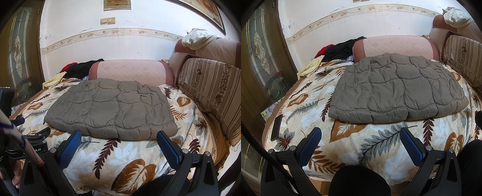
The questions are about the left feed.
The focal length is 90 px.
how far apart point (x=175, y=126) and point (x=97, y=109)
In centimetres, please.
Answer:
27.4cm
how far apart point (x=66, y=68) and point (x=118, y=24)
In centimetres, please.
Answer:
80.5cm
how far apart point (x=51, y=85) and point (x=160, y=80)
In centimetres, please.
Answer:
109.3cm
